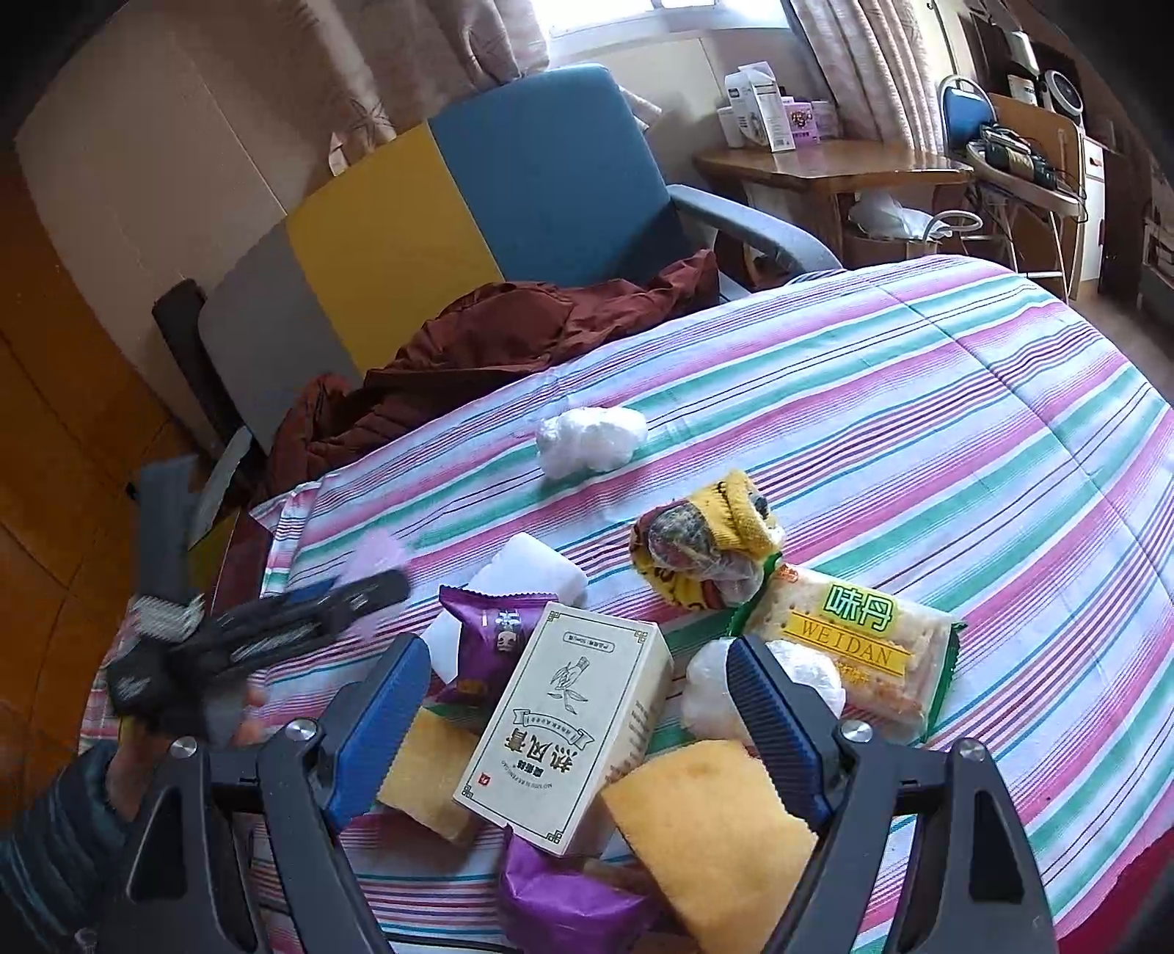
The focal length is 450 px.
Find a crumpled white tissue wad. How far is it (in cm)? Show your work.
Position in the image: (587, 440)
Edges: (537, 451), (647, 428)
Size in pixels = √((647 - 537)² + (451 - 428)²) = 112 px
Actual size ≈ 7.5 cm
Depth = focal length × actual size / size in pixels = 450 × 7.5 / 112 = 30.1 cm
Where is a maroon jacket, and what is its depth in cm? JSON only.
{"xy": [497, 338], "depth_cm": 49.4}
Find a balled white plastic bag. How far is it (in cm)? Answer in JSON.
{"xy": [704, 691], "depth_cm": 16.8}
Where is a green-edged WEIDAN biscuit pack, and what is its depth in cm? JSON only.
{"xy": [857, 646], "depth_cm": 15.7}
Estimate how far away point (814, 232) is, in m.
0.65
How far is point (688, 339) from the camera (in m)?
0.37
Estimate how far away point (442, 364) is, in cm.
51.1
